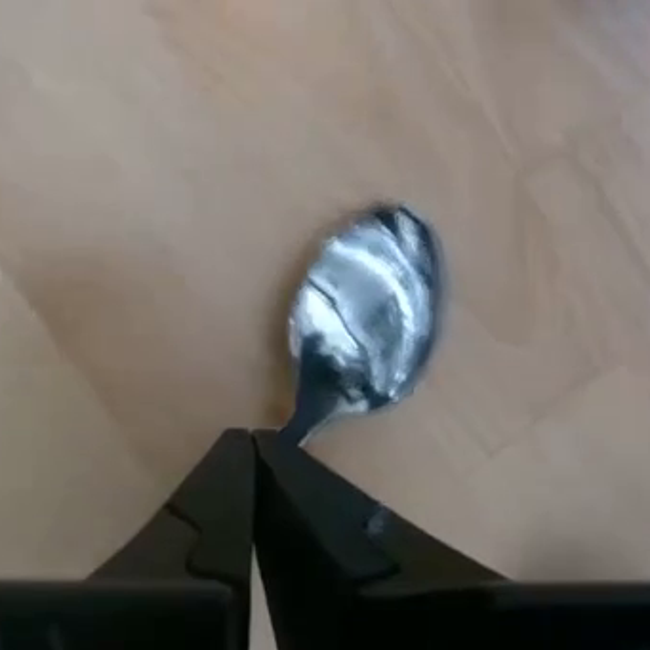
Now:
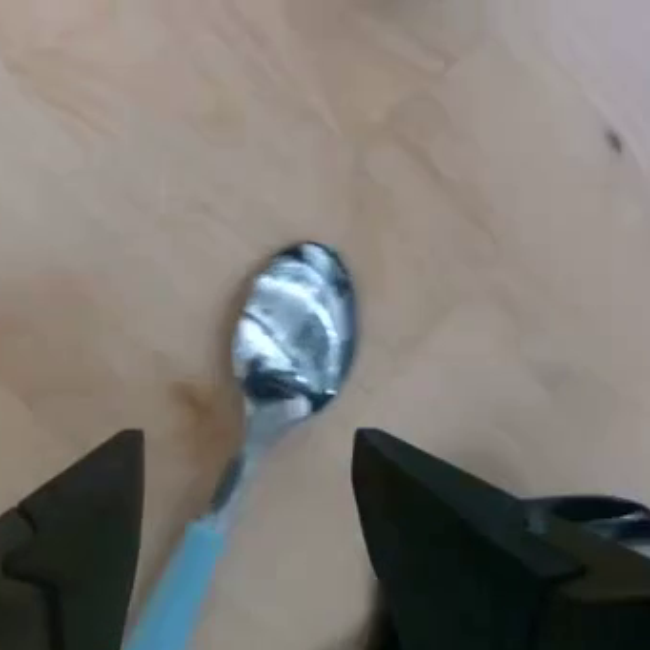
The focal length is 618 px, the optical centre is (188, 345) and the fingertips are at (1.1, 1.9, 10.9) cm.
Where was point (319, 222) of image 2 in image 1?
[463, 243]
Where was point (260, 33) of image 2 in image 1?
[441, 27]
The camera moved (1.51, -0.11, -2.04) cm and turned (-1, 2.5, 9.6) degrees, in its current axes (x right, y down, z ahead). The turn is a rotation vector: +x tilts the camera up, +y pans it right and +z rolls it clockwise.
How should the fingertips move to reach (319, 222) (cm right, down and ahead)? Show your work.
Match in image 1: (463, 243)
Lens distortion: small
With the camera's turn undone = (463, 243) rotated by (1, -2.5, -9.6) degrees = (411, 192)
Parallax in x = 411 − 319 = 92 px
Pixels from centre = 411 − 188 = 223 px
Depth = (focal length × move right − pixels from centre × move ahead) / parallax = (618 × 1.51 − 223 × (-2.04)) / 92 = (933.18 − (-454.92)) / 92 = 1388.1 / 92 = 15.1 cm
Right of the camera = (x − centre x) × depth / focal length = (319 − 188) × 15.1 / 618 = 3.2 cm
Down from the camera = (y − centre y) × depth / focal length = (222 − 345) × 15.1 / 618 = -3.0 cm
Offset = (right, down, depth) − fingertips = (3.2, -3.0, 15.1) − (1.1, 1.9, 10.9) = (2.1, -4.9, 4.2) cm
Is that point where the fingertips would close? no
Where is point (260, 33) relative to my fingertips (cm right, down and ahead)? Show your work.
Match in image 1: (441, 27)
Lens distortion: small
With the camera's turn undone = (441, 27) rotated by (1, -2.5, -9.6) degrees = (356, -17)
Parallax in x = 356 − 260 = 96 px
Pixels from centre = 356 − 188 = 168 px
Depth = (focal length × move right − pixels from centre × move ahead) / parallax = (618 × 1.51 − 168 × (-2.04)) / 96 = (933.18 − (-342.72)) / 96 = 1275.9 / 96 = 13.3 cm
Right of the camera = (x − centre x) × depth / focal length = (260 − 188) × 13.3 / 618 = 1.5 cm
Down from the camera = (y − centre y) × depth / focal length = (33 − 345) × 13.3 / 618 = -6.7 cm
Offset = (right, down, depth) − fingertips = (1.5, -6.7, 13.3) − (1.1, 1.9, 10.9) = (0.4, -8.6, 2.4) cm
Is that point where the fingertips would close? no
